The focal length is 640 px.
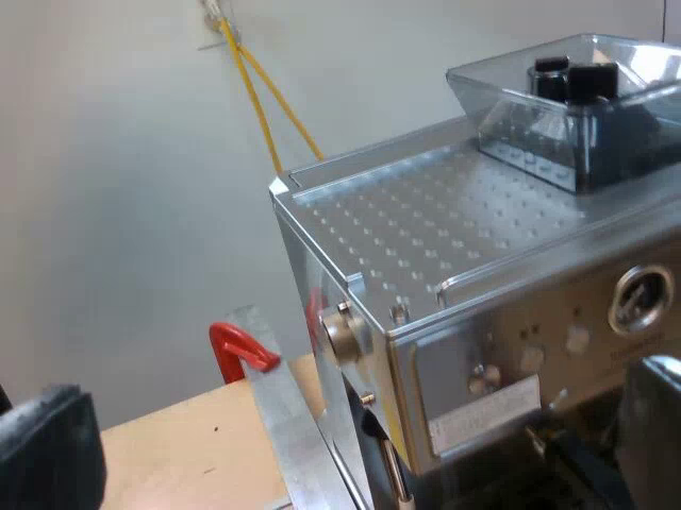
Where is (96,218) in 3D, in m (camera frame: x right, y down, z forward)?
(-0.439, -0.092, 1.127)

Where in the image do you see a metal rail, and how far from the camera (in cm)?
(282,425), 68.1 cm

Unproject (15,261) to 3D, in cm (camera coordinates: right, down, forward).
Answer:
(-57.0, -1.6, 111.3)

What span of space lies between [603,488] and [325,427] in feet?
1.138

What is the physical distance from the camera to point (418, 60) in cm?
120.7

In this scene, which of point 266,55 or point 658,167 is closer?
point 658,167

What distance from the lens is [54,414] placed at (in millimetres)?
103

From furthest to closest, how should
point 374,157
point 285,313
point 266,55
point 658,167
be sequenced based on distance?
1. point 285,313
2. point 266,55
3. point 374,157
4. point 658,167

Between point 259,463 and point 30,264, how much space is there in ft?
2.134

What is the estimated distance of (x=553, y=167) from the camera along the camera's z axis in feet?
1.399

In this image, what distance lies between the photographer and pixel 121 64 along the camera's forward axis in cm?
104.2

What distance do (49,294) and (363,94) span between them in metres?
0.671

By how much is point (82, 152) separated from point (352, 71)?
48.7 cm

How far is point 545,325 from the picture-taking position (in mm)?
347

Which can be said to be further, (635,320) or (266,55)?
(266,55)

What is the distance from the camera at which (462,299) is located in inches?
12.91

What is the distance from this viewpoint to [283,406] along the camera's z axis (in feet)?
2.324

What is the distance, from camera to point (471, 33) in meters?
1.220
